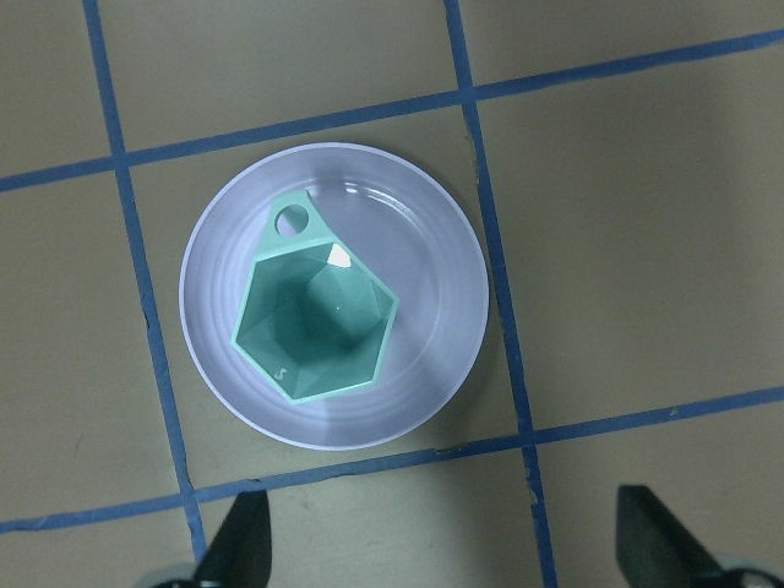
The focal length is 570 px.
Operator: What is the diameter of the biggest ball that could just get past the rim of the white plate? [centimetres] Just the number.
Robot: 19.3
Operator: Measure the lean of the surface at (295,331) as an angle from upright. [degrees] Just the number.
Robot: 8
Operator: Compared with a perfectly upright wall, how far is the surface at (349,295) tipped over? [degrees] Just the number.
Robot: 88
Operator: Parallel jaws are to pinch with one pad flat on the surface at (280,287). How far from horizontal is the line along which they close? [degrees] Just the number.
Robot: 6
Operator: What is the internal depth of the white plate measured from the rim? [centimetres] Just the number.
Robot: 2.2
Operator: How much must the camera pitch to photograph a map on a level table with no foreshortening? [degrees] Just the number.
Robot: 3
